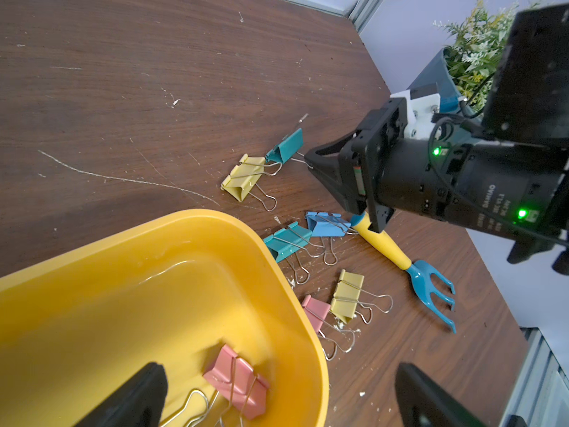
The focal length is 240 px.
To aim the arm at the pink clip, jog it 3 centimeters left and 9 centimeters down.
For the fingertips to be even with the pink clip, the arm must advance 5 centimeters.
